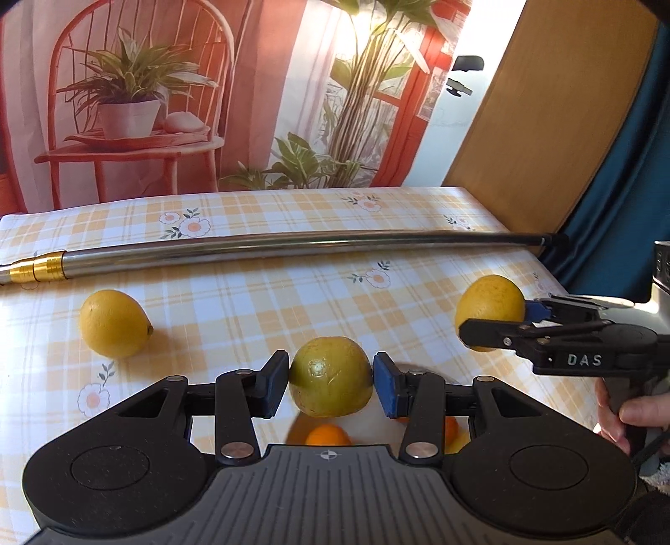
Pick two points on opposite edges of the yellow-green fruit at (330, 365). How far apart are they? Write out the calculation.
Actual span ≈ 3.9 cm
Endpoints: (330, 336), (330, 417)
Span in the image = 417 − 336 = 81 px
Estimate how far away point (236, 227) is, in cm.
37.2
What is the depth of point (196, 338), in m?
0.257
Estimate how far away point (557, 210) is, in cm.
58.8
